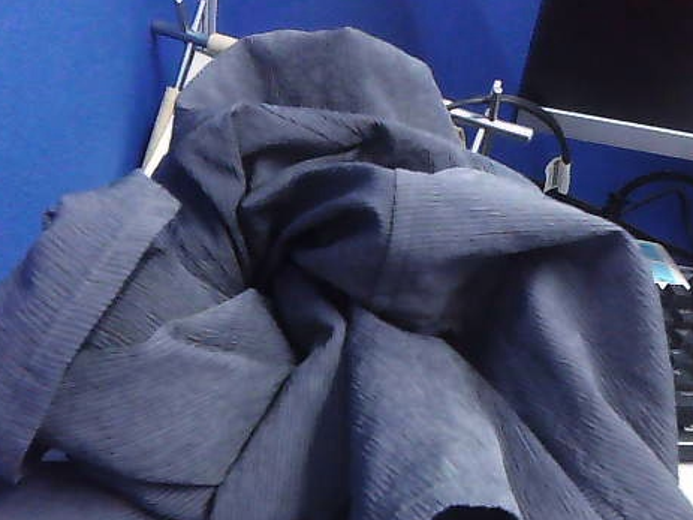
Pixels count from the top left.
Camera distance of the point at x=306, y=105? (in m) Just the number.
0.302
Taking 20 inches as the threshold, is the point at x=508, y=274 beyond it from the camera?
No
